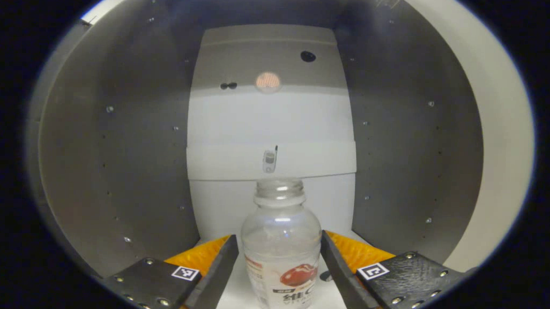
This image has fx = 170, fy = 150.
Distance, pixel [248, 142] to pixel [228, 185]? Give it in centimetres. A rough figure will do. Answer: Roughly 12 centimetres.
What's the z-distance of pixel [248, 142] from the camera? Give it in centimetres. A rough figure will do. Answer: About 37 centimetres.
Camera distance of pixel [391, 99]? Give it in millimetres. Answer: About 220 millimetres from the camera.
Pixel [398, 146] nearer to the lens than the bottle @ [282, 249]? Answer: no
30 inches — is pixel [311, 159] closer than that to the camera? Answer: yes
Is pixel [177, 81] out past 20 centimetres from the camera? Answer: yes
